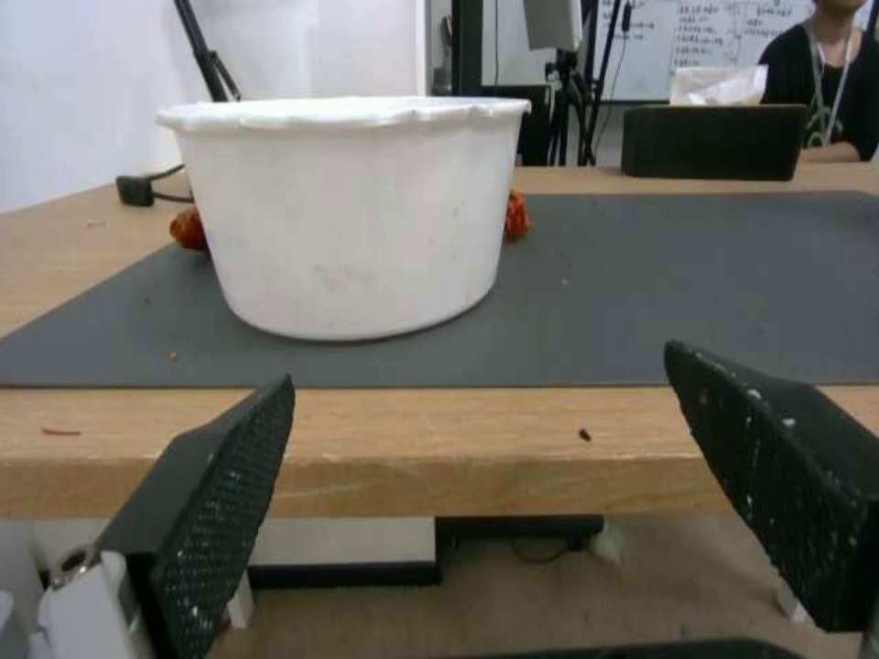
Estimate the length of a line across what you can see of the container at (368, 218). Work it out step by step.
Real span ~ 17.4 cm
Opposite edges: (203, 222), (505, 215)
Span in the image = sqrt((505 - 203)**2 + (222 - 215)**2) = 302 px
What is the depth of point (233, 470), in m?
0.086
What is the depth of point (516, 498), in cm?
18.3
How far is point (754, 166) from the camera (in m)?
0.638
